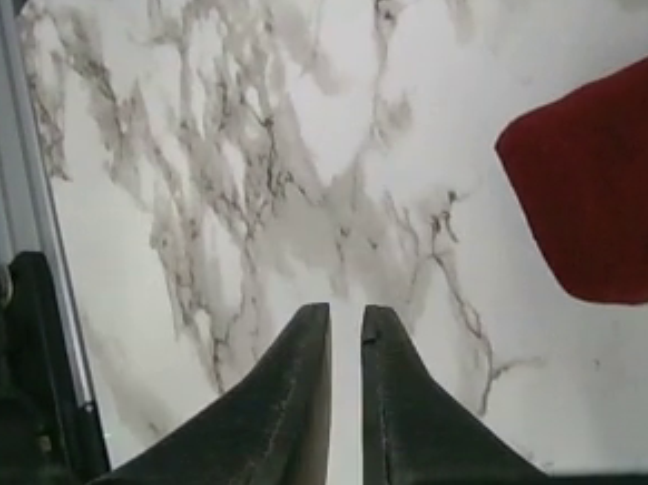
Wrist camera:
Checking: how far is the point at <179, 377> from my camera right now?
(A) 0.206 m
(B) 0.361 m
(B) 0.361 m
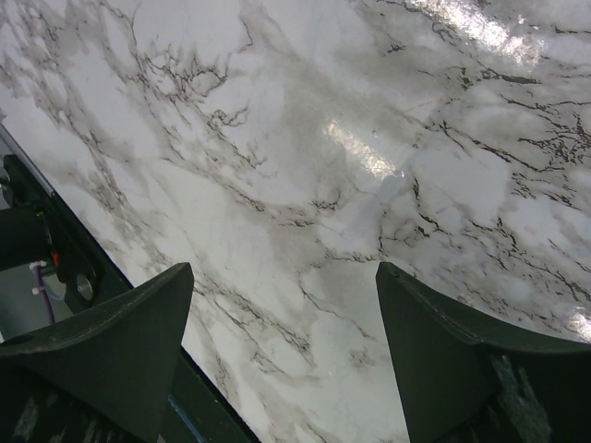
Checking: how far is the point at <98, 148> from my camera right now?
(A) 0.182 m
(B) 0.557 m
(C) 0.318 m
(C) 0.318 m
